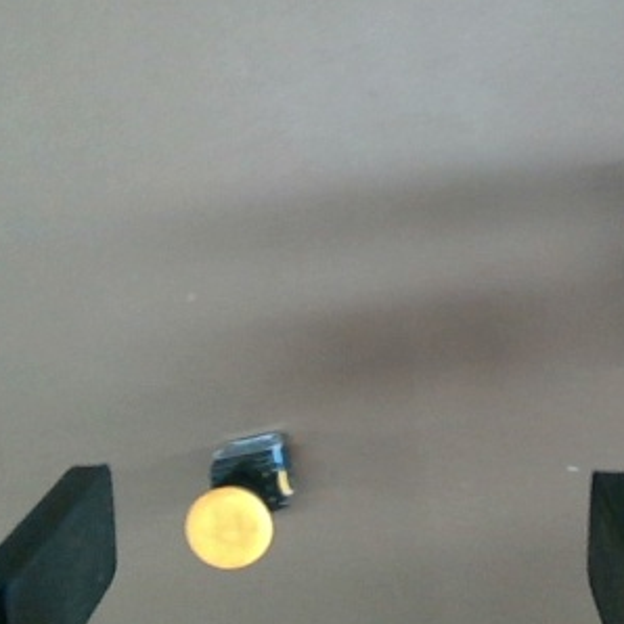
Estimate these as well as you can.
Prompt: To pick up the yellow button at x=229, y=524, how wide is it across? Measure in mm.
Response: About 40 mm across.

